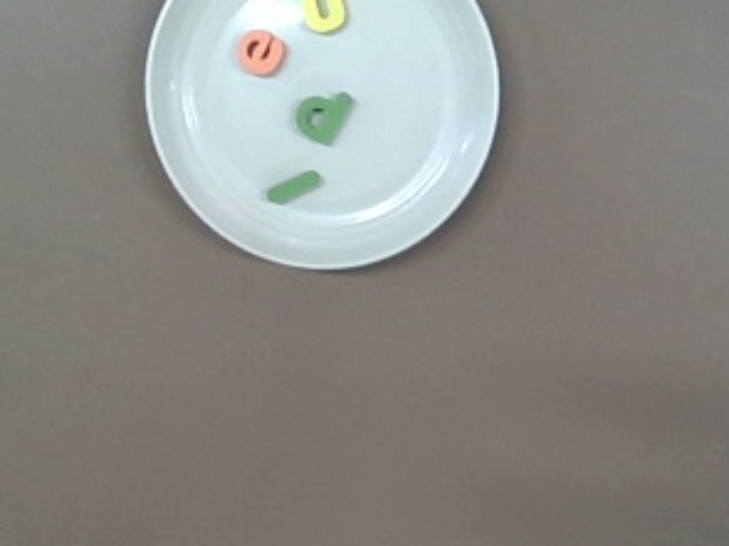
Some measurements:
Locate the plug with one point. The camera can't see the plug from here.
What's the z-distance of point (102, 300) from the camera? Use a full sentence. Point (102, 300) lies at roughly 597 mm from the camera.
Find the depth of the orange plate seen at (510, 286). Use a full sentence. There isn't an orange plate in this view.
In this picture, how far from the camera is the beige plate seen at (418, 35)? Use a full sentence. The camera sees the beige plate seen at (418, 35) at a depth of 554 mm.
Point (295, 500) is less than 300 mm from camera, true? No
